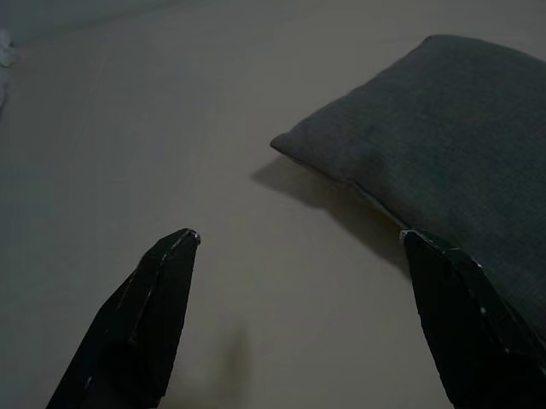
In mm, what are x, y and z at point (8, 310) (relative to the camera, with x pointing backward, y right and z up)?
(-311, -240, -96)

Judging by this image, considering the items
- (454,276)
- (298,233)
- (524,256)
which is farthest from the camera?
(298,233)

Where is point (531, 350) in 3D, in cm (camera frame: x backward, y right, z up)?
(-6.3, 4.6, -2.7)

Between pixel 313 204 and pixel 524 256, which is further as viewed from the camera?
pixel 313 204

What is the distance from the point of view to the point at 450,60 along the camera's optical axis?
0.351 m

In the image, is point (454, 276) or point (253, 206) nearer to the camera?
point (454, 276)

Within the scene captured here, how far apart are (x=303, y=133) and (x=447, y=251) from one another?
9.98 inches

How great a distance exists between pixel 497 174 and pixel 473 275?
8.97 inches

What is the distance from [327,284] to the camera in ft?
1.031

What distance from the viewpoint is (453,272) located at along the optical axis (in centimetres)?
8.2

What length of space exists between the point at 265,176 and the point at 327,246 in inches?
4.51

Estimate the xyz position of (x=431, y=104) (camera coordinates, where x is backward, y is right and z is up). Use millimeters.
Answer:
(-314, 141, 90)

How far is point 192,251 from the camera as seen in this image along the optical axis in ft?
0.354

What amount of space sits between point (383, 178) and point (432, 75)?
13.9 cm

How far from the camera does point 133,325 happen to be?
2.68 inches

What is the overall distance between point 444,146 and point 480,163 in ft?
0.099

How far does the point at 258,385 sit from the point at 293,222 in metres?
0.156

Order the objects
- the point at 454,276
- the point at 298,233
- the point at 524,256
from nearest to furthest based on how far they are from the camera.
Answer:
1. the point at 454,276
2. the point at 524,256
3. the point at 298,233

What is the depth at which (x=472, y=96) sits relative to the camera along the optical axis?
314mm

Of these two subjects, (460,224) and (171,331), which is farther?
(460,224)

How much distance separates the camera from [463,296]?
0.077m

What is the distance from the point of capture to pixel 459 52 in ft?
1.173

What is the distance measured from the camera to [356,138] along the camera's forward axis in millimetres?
302
